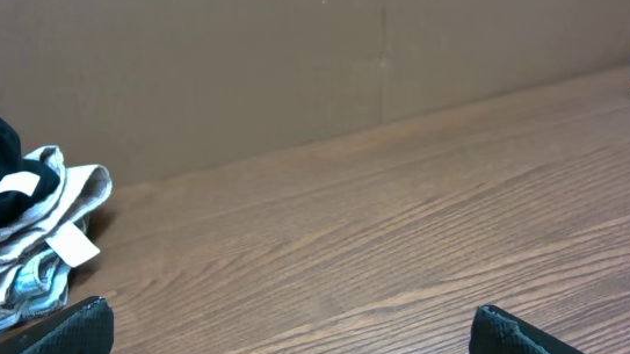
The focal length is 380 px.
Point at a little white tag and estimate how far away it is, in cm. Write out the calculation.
Position in the image: (75, 248)
Edge pixels: (57, 230), (86, 260)
Span in pixels = √((86 - 57)² + (260 - 230)²) = 42 px
Actual span ≈ 4.3 cm
Depth = focal length × actual span / span in pixels = 380 × 4.3 / 42 = 38.9 cm
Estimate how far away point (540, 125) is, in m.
0.588
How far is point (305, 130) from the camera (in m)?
0.638
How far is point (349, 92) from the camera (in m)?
0.629
